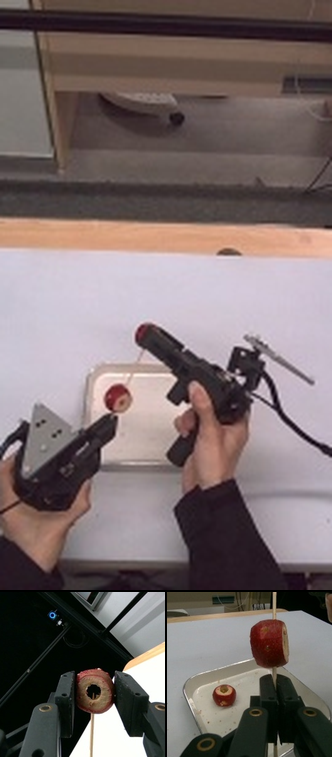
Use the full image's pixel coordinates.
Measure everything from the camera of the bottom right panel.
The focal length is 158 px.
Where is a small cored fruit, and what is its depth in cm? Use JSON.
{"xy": [224, 694], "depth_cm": 19.2}
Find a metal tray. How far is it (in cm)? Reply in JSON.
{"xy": [189, 689], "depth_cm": 20.6}
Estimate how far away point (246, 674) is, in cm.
25.5
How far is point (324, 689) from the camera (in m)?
0.252
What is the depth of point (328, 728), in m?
0.058
